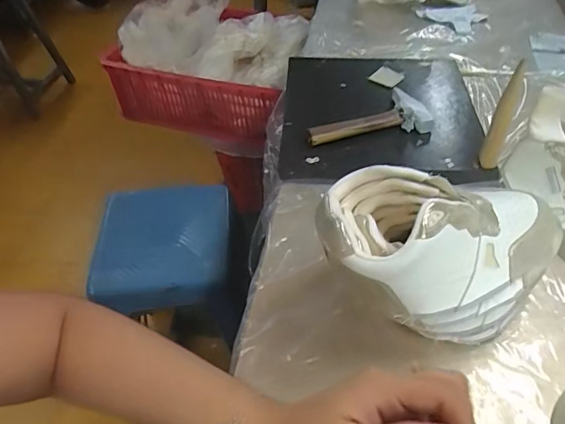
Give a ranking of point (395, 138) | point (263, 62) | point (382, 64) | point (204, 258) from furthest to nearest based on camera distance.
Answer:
point (263, 62)
point (204, 258)
point (382, 64)
point (395, 138)

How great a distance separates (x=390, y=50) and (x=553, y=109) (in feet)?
1.135

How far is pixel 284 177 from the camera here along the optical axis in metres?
0.624

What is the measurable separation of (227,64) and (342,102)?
53.8 cm

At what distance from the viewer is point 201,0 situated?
52.61 inches

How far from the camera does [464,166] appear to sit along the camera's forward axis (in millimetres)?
597

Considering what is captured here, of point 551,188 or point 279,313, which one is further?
point 551,188

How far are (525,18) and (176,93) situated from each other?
2.750 ft

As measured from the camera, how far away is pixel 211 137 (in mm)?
1285

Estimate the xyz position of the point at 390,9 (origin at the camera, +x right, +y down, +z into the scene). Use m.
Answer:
(0.241, -0.446, 1.000)

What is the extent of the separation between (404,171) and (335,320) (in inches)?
7.18

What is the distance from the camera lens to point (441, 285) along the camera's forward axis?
355mm

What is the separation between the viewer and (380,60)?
2.628 ft

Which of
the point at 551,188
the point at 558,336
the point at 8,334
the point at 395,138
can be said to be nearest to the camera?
the point at 8,334

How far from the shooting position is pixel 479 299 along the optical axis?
1.209 ft

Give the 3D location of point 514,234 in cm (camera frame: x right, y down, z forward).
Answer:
(21.1, 2.0, 39.5)

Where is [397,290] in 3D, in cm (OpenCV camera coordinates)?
(9.2, 6.2, 35.2)

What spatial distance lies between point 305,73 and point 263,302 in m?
0.448

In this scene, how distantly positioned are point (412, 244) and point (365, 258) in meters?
0.038

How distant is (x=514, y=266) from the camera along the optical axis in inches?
15.29

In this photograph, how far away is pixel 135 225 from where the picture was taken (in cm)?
95.4

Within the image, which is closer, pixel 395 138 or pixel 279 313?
pixel 279 313

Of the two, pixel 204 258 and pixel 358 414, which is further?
pixel 204 258
